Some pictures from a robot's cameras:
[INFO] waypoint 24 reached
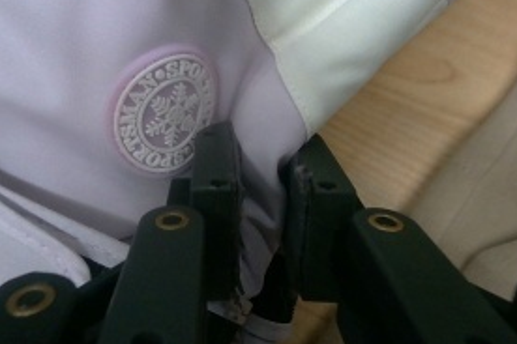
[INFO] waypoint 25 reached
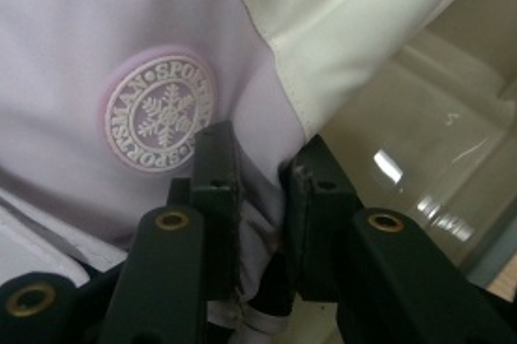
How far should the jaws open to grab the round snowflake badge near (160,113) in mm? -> 19 millimeters.
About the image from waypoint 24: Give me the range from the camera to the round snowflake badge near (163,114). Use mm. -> 85 millimeters.
